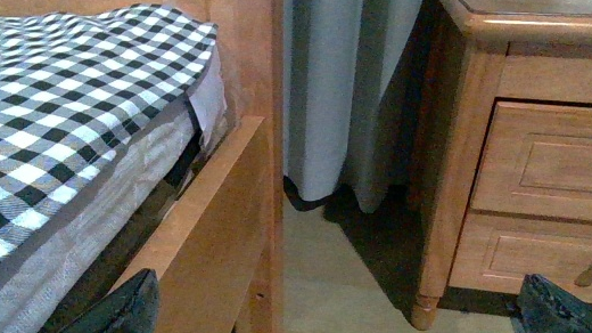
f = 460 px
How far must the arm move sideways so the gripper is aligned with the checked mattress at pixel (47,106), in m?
Should be 0.145 m to the left.

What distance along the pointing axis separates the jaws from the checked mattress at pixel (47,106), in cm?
Roughly 16.0 cm ahead of the tips.

